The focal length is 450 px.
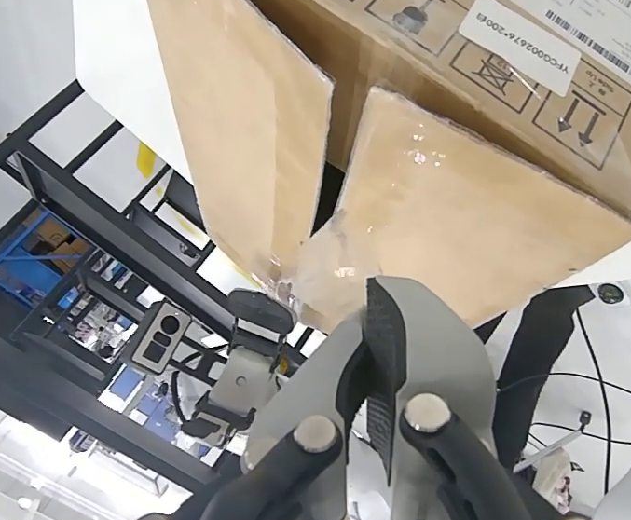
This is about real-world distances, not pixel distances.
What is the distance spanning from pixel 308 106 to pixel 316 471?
0.509 ft

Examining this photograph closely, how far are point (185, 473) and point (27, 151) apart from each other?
0.644 meters

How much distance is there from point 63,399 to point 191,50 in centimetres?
81.7

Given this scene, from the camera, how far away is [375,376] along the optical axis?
4.23 inches

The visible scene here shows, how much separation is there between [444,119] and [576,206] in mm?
61

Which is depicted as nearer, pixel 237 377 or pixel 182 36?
pixel 182 36

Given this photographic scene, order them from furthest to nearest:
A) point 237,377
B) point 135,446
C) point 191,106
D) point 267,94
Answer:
1. point 135,446
2. point 237,377
3. point 191,106
4. point 267,94

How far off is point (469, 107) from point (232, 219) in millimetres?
254

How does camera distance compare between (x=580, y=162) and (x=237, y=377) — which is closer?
(x=580, y=162)

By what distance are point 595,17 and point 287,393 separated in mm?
206

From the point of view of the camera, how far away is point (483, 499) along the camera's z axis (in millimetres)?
65

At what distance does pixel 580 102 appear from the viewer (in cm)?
16.6

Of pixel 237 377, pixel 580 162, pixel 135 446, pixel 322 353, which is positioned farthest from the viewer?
pixel 135 446

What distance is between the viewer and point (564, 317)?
113.2 cm

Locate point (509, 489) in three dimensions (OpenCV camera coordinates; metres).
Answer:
(0.030, 0.037, 0.066)

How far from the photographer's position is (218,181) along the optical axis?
343mm

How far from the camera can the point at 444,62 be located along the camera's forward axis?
0.163 m

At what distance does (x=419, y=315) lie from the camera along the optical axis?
0.322 feet

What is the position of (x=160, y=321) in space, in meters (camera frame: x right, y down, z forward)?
(-0.144, 0.062, 0.440)

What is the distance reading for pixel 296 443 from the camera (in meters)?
0.079

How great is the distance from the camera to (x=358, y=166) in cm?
21.7

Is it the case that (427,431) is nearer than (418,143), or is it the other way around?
(427,431)

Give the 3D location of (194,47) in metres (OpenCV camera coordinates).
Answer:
(-0.058, -0.099, 0.229)
